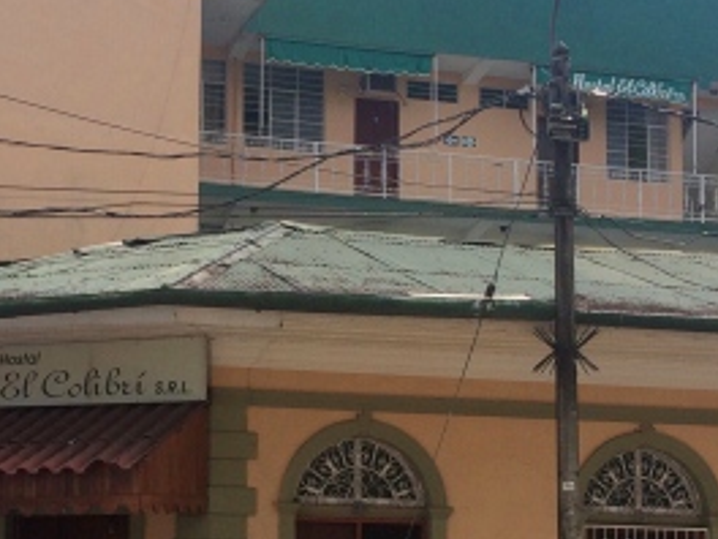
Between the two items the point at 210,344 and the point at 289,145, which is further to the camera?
the point at 289,145

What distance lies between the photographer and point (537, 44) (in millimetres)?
34612

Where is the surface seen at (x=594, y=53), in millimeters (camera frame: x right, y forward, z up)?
(4394, 35094, 4037)

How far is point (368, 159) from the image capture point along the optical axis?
3313cm

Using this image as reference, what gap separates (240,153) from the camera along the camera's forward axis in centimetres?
3191

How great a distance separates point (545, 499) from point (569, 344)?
2681mm

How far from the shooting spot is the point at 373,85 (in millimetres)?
34185

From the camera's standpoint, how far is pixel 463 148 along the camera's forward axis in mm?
34196

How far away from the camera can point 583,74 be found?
34.4 metres

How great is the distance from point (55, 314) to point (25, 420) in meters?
1.11

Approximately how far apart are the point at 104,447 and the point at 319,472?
87.6 inches

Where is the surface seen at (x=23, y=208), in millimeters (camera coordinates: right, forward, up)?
(-4980, 27272, 909)

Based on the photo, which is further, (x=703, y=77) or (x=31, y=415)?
(x=703, y=77)

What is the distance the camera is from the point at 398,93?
1351 inches

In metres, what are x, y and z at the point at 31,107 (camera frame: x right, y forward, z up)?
(-4.93, 27.73, 2.43)

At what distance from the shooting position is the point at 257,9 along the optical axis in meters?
30.7

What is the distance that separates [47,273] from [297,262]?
2.73m

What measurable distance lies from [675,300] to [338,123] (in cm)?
1599

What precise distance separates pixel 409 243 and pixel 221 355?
4.44 metres

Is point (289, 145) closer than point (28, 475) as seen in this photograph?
No

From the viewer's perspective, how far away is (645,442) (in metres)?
18.2
